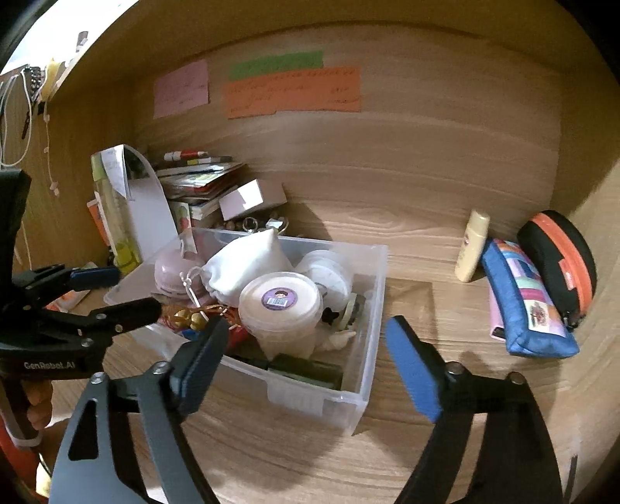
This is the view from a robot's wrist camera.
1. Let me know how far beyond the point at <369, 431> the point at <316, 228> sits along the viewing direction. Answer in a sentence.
From the camera, the point at <316, 228> is more distant than the point at <369, 431> by 22.7 cm.
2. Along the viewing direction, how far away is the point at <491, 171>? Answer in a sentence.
In this image, the depth of the point at <491, 171> is roughly 24.0 cm.
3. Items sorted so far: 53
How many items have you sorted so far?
You said I have sorted 53 items so far.
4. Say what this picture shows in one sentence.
It shows a wooden desk nook with a clear bin of odds and ends, some stationery and pouches, and gripper jaws reaching in from the front.
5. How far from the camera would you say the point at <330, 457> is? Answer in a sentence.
The point at <330, 457> sits 13.3 cm from the camera.
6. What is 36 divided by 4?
It is 9.
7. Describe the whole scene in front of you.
A clear plastic bin full of assorted items, including a round lidded tub and a white pouch, sits on a wooden surface with wooden walls around it. Books and papers are stacked behind it, colored notes are stuck to the back wall, and two pouches and a small bottle are on the right. Black gripper parts show in the foreground.
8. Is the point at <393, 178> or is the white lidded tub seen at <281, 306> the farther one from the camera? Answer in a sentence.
Of the point at <393, 178> and the white lidded tub seen at <281, 306>, the more distant from the viewpoint is the point at <393, 178>.
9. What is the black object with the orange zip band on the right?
It looks like a zippered pouch or pencil case.
